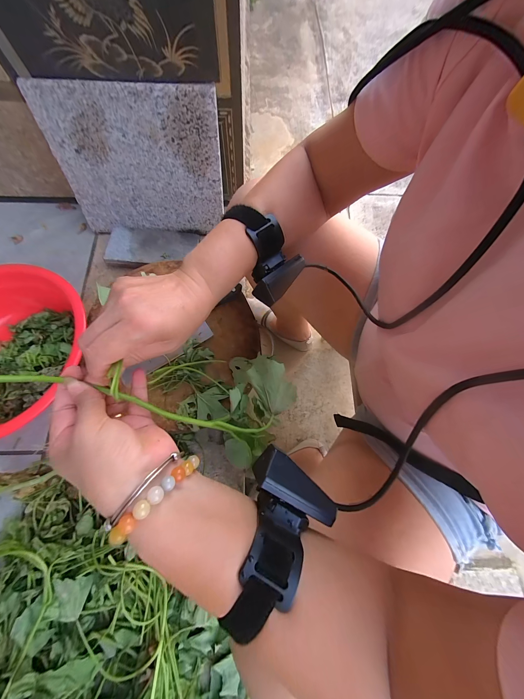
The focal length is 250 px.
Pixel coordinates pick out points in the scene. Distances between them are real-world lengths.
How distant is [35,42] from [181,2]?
0.229 meters

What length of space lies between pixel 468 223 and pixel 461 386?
0.097m

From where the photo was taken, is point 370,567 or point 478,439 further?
point 370,567

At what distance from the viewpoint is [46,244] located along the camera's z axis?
22.01 inches

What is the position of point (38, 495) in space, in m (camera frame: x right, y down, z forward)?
(-0.351, 0.225, 0.382)

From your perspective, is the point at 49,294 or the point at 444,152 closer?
the point at 444,152

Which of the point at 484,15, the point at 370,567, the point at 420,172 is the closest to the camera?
the point at 484,15

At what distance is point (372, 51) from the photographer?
1412 mm

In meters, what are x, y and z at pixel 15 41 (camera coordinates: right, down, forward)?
(-0.371, -0.463, 0.329)

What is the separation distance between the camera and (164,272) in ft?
1.589

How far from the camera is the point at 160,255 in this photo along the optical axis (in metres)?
0.533

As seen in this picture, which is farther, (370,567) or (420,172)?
(370,567)

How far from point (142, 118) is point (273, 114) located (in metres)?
0.947

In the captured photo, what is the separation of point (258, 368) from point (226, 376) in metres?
0.058

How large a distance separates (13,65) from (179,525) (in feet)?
2.281

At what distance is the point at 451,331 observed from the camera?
16.0 cm

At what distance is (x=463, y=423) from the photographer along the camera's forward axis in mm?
155

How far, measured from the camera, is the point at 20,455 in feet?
1.437

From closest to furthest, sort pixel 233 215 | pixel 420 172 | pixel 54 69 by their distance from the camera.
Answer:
pixel 420 172
pixel 233 215
pixel 54 69

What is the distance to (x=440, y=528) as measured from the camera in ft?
0.886

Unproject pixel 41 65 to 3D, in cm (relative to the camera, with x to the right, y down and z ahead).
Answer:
(-35.5, -45.6, 35.5)

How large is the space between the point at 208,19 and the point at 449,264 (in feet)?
1.631

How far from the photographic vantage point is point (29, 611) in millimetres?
341
